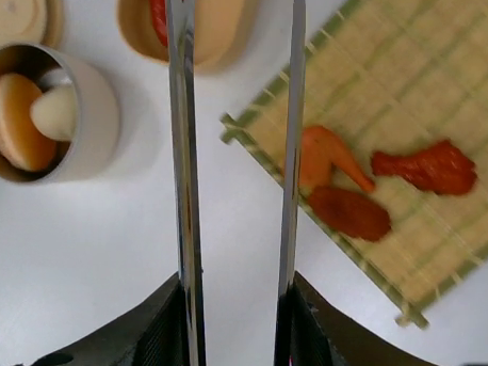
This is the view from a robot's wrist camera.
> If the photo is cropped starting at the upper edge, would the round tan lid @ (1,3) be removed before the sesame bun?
yes
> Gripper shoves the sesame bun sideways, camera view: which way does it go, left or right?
left
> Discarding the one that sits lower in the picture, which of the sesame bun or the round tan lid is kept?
the round tan lid
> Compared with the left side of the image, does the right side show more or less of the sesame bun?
less
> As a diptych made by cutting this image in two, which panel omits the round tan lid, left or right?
right
